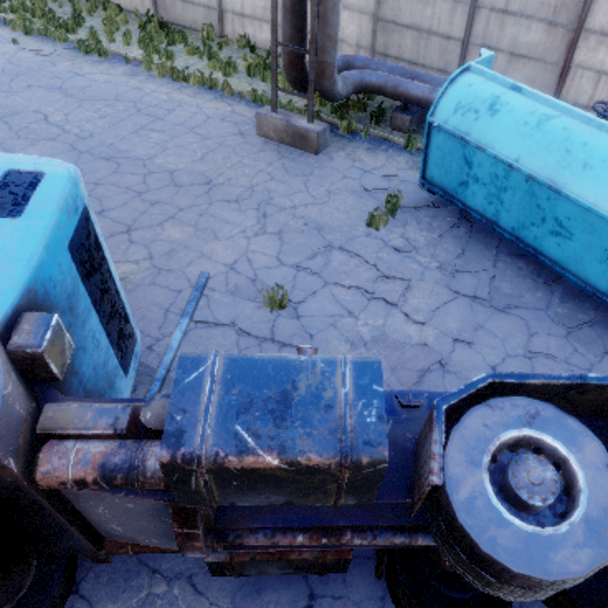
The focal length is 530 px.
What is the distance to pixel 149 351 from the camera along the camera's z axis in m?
7.94

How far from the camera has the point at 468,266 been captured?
964 centimetres

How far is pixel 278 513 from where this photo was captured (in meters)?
4.51

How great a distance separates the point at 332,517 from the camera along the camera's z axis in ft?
14.7

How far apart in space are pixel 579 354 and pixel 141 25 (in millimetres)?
18040

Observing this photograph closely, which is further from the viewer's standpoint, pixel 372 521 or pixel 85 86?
pixel 85 86

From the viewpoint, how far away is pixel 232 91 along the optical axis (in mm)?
15203

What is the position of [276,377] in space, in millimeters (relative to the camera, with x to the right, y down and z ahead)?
(-159, 491, 3583)

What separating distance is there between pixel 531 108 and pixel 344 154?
5.11m

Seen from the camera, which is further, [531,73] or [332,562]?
[531,73]

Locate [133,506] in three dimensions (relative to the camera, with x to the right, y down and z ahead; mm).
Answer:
(-1249, 1521, 4172)

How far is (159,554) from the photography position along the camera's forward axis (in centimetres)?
576

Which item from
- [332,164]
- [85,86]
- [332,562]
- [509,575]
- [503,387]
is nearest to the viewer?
[509,575]

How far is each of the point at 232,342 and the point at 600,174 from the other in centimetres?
620

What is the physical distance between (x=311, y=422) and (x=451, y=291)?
6.33 metres

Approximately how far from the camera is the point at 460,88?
9663 mm

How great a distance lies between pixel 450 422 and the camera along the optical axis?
4.27m

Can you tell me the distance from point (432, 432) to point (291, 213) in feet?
25.7

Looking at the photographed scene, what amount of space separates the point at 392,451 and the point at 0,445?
2670 millimetres

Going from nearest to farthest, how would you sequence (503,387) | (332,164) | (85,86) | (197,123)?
(503,387), (332,164), (197,123), (85,86)

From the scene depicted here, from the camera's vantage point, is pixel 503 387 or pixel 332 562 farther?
pixel 332 562

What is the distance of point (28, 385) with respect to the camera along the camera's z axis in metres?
4.35

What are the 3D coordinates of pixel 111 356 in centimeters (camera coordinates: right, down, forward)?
(-205, 57, 611)
